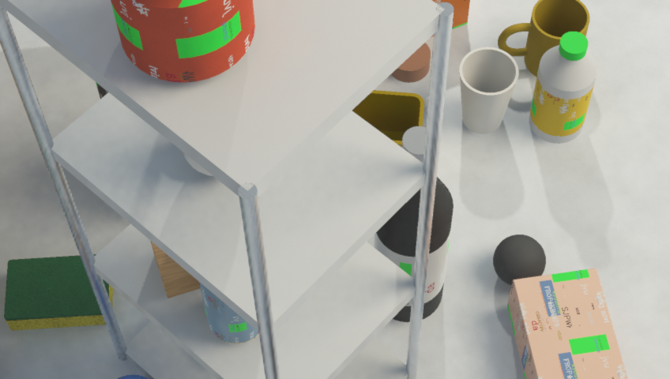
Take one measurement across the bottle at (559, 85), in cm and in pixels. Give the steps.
Real size ≈ 6.2 cm
Edges: (537, 80), (591, 94)
Size in the image = √((591 - 537)² + (94 - 80)²) = 56 px
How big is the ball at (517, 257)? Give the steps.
Real size ≈ 5.4 cm
Edges: (494, 266), (543, 249)
Size in the image = √((543 - 494)² + (266 - 249)²) = 52 px
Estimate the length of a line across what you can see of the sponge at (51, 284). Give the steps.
Real size ≈ 7.6 cm
Edges: (50, 257), (55, 327)
Size in the image = √((55 - 50)² + (327 - 257)²) = 70 px
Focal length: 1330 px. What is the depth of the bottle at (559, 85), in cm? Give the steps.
Depth = focal length × real size / size in the image = 1330 × 6.2 / 56 = 147.2 cm
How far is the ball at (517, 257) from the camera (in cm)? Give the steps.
Depth = focal length × real size / size in the image = 1330 × 5.4 / 52 = 138.1 cm
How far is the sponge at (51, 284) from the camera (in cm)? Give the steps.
Depth = focal length × real size / size in the image = 1330 × 7.6 / 70 = 144.4 cm
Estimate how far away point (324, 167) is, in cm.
104.7
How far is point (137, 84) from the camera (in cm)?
84.6
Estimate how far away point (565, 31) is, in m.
1.604
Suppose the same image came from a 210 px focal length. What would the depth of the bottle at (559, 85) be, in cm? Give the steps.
Depth = focal length × real size / size in the image = 210 × 6.2 / 56 = 23.2 cm
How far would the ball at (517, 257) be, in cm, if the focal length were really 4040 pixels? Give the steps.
Depth = focal length × real size / size in the image = 4040 × 5.4 / 52 = 419.5 cm
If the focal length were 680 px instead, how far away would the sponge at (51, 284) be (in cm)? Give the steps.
Depth = focal length × real size / size in the image = 680 × 7.6 / 70 = 73.8 cm
